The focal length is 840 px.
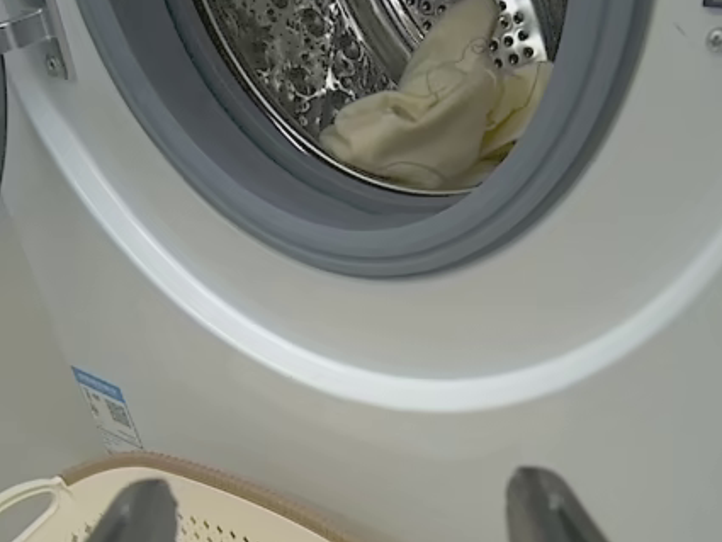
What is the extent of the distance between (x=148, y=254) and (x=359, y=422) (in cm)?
18.5

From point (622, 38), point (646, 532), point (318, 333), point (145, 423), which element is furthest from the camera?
point (145, 423)

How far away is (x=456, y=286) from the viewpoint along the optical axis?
44.6 cm

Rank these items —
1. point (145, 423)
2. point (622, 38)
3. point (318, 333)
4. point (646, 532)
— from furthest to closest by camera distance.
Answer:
point (145, 423) > point (318, 333) > point (646, 532) > point (622, 38)

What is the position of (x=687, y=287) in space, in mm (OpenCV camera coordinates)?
(132, 8, 347)

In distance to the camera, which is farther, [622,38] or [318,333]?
[318,333]

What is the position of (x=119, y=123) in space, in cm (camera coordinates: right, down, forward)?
(-15.1, -9.0, 53.8)

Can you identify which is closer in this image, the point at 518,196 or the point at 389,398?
the point at 518,196

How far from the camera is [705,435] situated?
0.372 m

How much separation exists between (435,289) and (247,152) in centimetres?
15.3

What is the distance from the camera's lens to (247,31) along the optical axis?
58.3 cm

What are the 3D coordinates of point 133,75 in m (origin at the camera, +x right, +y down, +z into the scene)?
(-0.133, -0.111, 0.506)

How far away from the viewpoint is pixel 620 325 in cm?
38.8

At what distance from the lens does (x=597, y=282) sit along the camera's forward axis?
15.36 inches

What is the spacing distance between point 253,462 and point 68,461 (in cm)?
28.3

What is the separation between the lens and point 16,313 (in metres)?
1.061

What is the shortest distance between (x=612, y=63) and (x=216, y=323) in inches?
12.39

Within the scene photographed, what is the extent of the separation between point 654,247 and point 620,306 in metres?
0.034

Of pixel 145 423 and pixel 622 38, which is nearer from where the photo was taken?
pixel 622 38

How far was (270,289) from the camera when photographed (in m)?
0.536

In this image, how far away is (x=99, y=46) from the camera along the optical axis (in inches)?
19.94

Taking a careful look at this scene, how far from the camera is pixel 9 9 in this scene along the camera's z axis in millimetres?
502

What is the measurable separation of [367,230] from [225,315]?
0.144 metres
